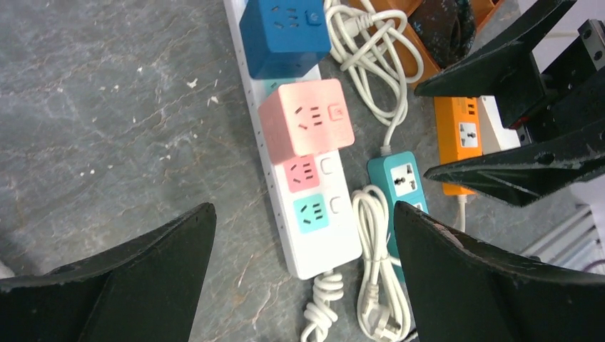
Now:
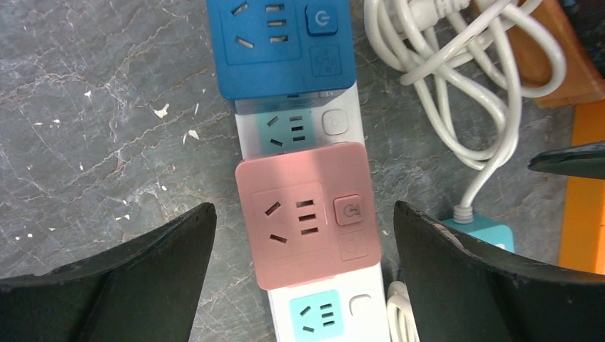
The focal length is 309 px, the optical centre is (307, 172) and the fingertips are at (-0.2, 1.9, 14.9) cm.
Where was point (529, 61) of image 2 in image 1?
[405, 63]
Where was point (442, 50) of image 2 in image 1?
[362, 48]
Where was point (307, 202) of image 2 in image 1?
[315, 108]
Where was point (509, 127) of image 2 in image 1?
[402, 96]
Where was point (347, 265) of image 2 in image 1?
[338, 143]
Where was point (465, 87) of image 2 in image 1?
[376, 71]
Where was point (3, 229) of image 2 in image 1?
[71, 167]
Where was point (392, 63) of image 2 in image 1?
[336, 57]
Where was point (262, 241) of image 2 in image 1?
[294, 128]
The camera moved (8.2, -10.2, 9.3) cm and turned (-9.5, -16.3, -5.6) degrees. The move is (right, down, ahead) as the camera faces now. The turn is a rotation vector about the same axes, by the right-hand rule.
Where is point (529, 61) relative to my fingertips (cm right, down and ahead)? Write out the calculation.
In image 1: (405, 63)
Lens distortion: small
Corrected for the turn = (405, 63) rotated by (9.5, 16.3, 5.6) degrees = (545, -5)
Shift in y = -5 - 61 = -66 px
Pixels from centre = -5 - 172 = -177 px
Depth = (focal length × move down - pixels from centre × move ahead) / shift = (309 × (-10.2) - (-177) × 9.3) / (-66) = (-3151.8 - (-1646.1)) / (-66) = -1505.7 / (-66) = 22.8 cm
Right of the camera ≈ 16.6 cm
Down from the camera ≈ -8.2 cm
Offset = (right, down, depth) - fingertips = (16.6, -8.2, 22.8) - (-0.2, 1.9, 14.9) = (16.8, -10.1, 7.9) cm
Between the fingers? no
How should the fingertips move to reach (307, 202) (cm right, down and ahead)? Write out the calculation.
In image 1: (315, 108)
Lens distortion: small
Corrected for the turn = (315, 108) rotated by (9.5, 16.3, 5.6) degrees = (419, 53)
Shift in y = 53 - 202 = -149 px
Pixels from centre = 53 - 172 = -119 px
Depth = (focal length × move down - pixels from centre × move ahead) / shift = (309 × (-10.2) - (-119) × 9.3) / (-149) = (-3151.8 - (-1106.7)) / (-149) = -2045.1 / (-149) = 13.7 cm
Right of the camera = (x - centre x) × depth / focal length = (307 - 307) × 13.7 / 309 = 0.0 cm
Down from the camera = (y - centre y) × depth / focal length = (202 - 172) × 13.7 / 309 = 1.3 cm
Offset = (right, down, depth) - fingertips = (0.0, 1.3, 13.7) - (-0.2, 1.9, 14.9) = (0.2, -0.6, -1.2) cm
Between the fingers? maybe
